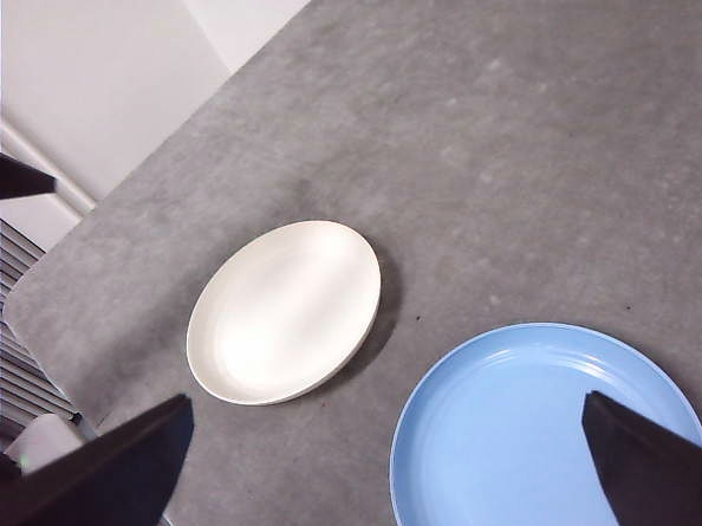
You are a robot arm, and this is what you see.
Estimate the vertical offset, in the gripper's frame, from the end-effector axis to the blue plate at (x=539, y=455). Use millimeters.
169 down
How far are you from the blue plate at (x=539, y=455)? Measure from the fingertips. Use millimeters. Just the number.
275
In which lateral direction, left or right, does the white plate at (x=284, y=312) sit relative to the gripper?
left
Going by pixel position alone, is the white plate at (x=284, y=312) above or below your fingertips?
above
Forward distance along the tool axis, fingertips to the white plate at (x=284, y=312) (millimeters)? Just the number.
368
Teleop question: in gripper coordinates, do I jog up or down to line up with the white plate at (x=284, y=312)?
down
